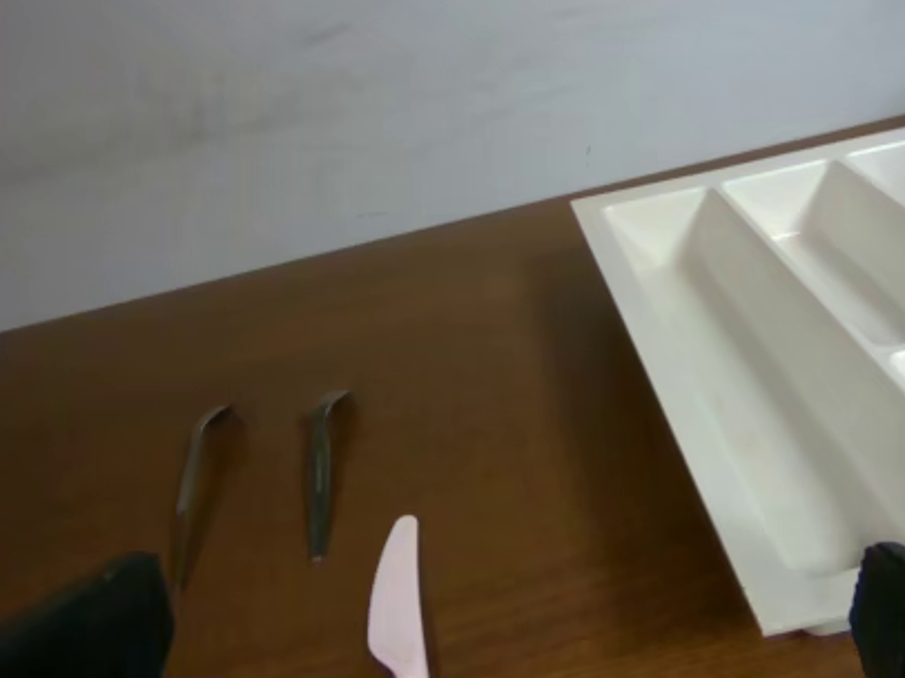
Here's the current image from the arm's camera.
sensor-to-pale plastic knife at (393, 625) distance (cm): 29.0
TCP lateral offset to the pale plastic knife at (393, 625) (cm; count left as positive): 4.9
